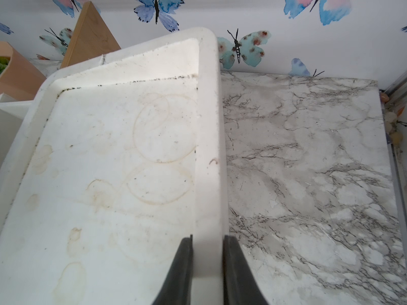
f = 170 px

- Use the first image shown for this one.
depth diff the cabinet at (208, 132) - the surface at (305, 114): -0.29 m
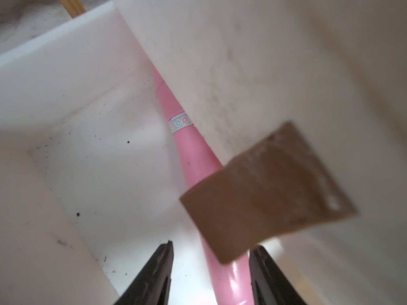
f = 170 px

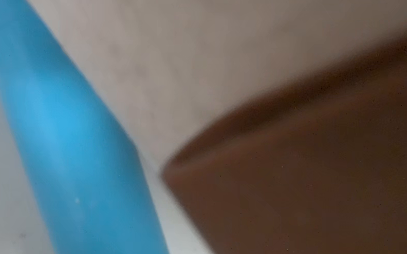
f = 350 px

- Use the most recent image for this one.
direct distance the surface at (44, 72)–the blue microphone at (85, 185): 0.03 m
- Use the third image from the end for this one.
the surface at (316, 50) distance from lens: 0.38 m
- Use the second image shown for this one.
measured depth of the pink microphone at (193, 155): 0.13 m
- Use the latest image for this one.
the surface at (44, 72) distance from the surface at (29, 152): 0.02 m
